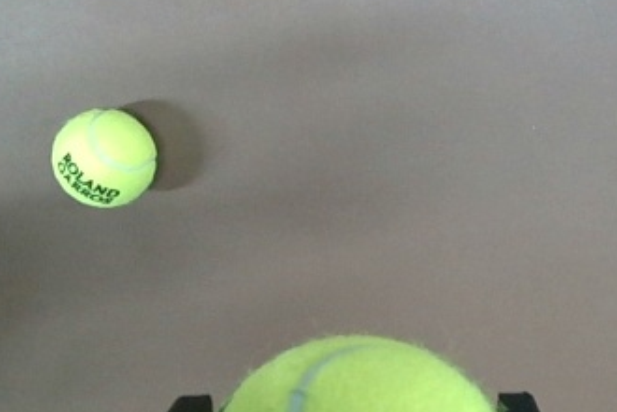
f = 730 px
Does a 3 cm opening suffice to grasp the yellow-green tennis ball at (105, 154) across its width? (yes/no)
No
